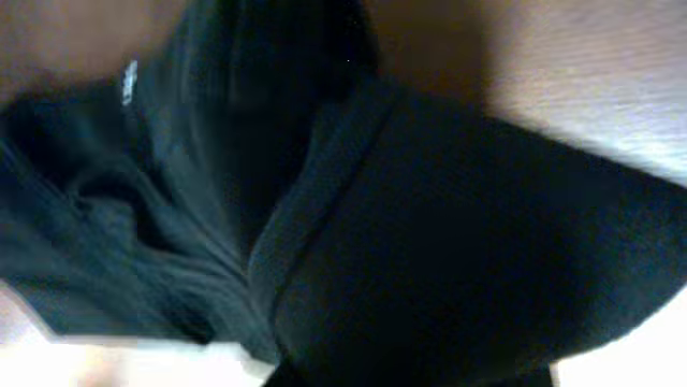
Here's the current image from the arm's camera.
Depth estimate for the surface at (x=144, y=48), please. Use m. Just the number. Answer: 0.185
What's the range from the camera to the surface at (x=256, y=56), in m? Just the number. Answer: 0.160
What's the 3D distance the surface at (x=239, y=82) to the surface at (x=145, y=61), in m? Just the number. Answer: 0.068
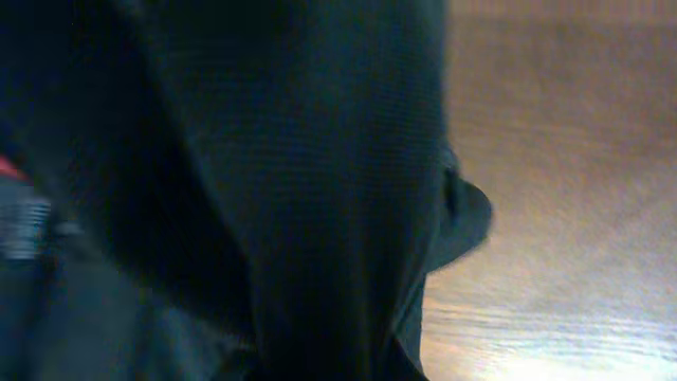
Depth estimate for the surface at (x=527, y=241), please. Use m. Just the number. Answer: 0.286
What's the range from the camera to the surface at (x=651, y=249), in m? Just the number. Answer: 0.276
What's the 3D distance the surface at (x=651, y=249) to the surface at (x=629, y=121), in m? Just the number. Answer: 0.105
